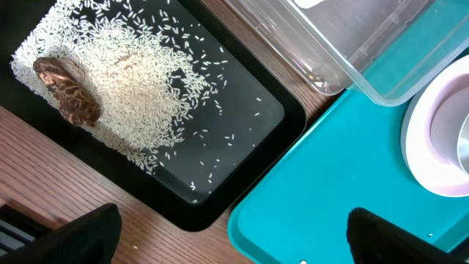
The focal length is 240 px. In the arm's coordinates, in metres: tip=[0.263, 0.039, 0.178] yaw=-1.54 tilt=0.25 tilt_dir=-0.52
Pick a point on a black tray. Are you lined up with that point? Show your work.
Black tray: at (191, 208)
Spot straight below the gripper: (213, 122)
Offset right in the picture: about -0.028 m
Offset up in the picture: about -0.108 m
Picture right, in the arm's axes = (cos(yaw), sin(yaw)) = (cos(-1.54), sin(-1.54)) = (0.031, -1.000)
Picture up, in the arm's axes = (-sin(yaw), cos(yaw)) = (1.000, 0.031)
Move = offset right * picture right + offset up * picture up = -0.028 * (0.031, -1.000) + (-0.108) * (1.000, 0.031) = (-0.109, 0.025) m
New position = tip + move = (0.263, 0.039) + (-0.109, 0.025) = (0.154, 0.064) m
Length of the move = sqrt((-0.109)^2 + 0.025^2) = 0.112 m
Lined up (within 0.02 m)? 0.112 >= 0.02, so no
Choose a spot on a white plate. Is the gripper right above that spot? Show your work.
White plate: at (438, 175)
Spot straight below the gripper: (213, 122)
Offset right in the picture: about 0.303 m
Offset up in the picture: about -0.074 m
Picture right, in the arm's axes = (cos(yaw), sin(yaw)) = (cos(-1.54), sin(-1.54)) = (0.031, -1.000)
Picture up, in the arm's axes = (-sin(yaw), cos(yaw)) = (1.000, 0.031)
Move = offset right * picture right + offset up * picture up = 0.303 * (0.031, -1.000) + (-0.074) * (1.000, 0.031) = (-0.065, -0.305) m
New position = tip + move = (0.263, 0.039) + (-0.065, -0.305) = (0.198, -0.266) m
Length of the move = sqrt((-0.065)^2 + (-0.305)^2) = 0.312 m
Lined up (within 0.02 m)? 0.312 >= 0.02, so no
